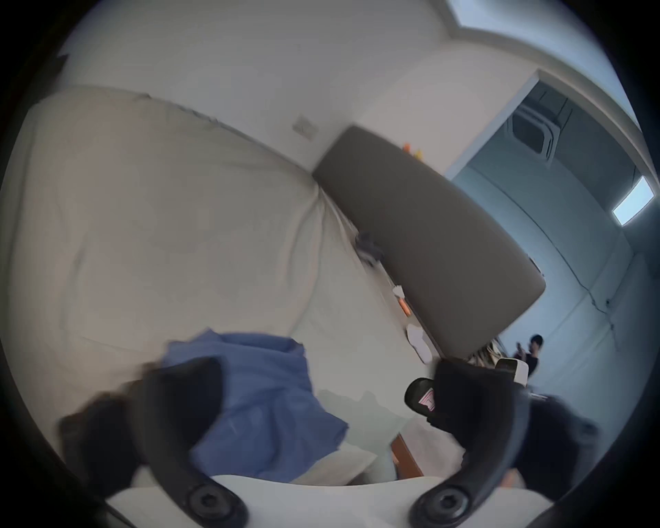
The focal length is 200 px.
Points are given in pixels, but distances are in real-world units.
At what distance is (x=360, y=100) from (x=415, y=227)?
3.509 ft

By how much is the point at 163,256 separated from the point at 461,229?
0.88 metres

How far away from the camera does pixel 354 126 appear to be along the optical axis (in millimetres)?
1167

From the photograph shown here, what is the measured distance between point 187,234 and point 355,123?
1433mm

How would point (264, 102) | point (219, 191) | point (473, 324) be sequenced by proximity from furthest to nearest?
point (264, 102)
point (473, 324)
point (219, 191)

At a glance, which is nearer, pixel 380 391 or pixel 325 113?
pixel 380 391

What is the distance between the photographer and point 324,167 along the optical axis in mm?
1300

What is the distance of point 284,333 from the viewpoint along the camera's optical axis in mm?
297

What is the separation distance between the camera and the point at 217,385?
0.07 m

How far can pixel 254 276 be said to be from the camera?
0.34 metres

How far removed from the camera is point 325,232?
71.0cm

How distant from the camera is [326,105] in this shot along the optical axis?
1035mm

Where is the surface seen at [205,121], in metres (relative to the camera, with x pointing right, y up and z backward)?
(-0.656, 0.758, -0.707)

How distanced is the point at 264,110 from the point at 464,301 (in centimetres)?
145.3

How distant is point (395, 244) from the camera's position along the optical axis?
845mm

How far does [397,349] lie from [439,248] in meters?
0.45

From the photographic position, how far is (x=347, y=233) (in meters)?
0.87

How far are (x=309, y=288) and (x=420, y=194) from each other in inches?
27.21

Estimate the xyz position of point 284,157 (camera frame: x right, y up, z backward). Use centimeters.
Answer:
(-31.2, 72.9, -118.4)

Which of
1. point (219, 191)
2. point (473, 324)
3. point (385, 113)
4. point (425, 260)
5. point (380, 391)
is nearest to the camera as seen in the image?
point (380, 391)

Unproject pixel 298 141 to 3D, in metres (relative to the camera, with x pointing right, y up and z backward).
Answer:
(-0.226, 0.867, -1.188)

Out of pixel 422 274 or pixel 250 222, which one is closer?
pixel 250 222

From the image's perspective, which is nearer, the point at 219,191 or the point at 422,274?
the point at 219,191
